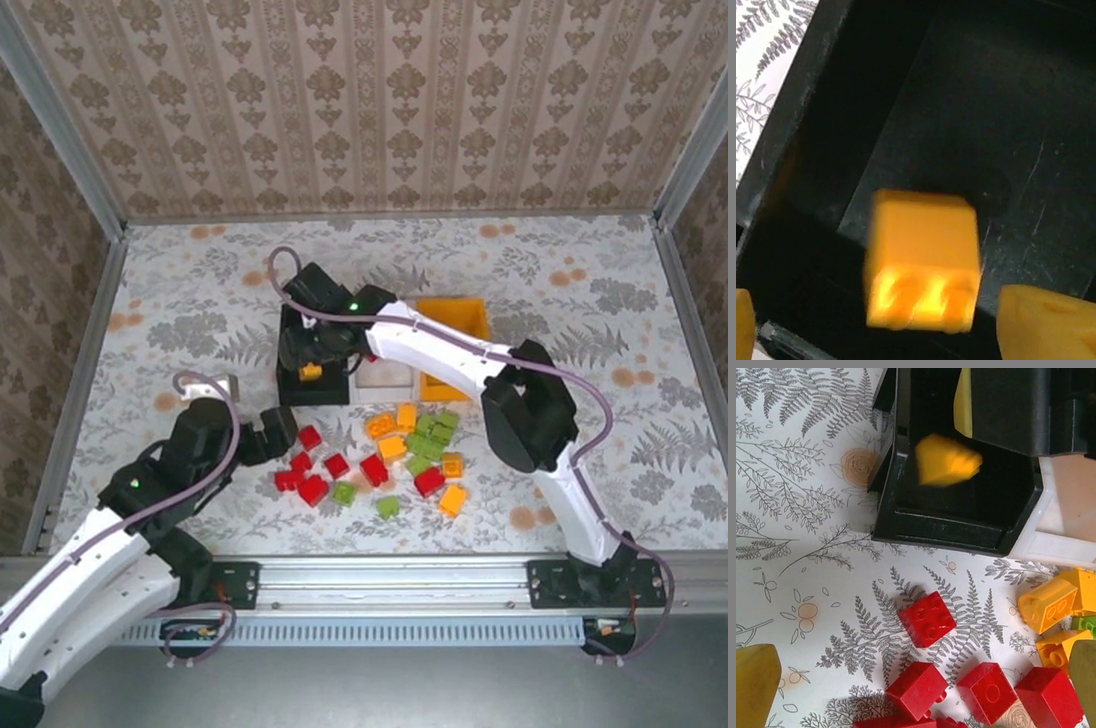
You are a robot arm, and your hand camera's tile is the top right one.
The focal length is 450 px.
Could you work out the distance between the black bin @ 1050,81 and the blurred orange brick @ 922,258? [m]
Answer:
approx 0.089 m
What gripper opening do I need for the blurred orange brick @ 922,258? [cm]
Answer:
Close to 3.6 cm.
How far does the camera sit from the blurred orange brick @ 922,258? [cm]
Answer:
Depth: 13.3 cm.
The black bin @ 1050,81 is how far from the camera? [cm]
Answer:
I'd estimate 17.3 cm.
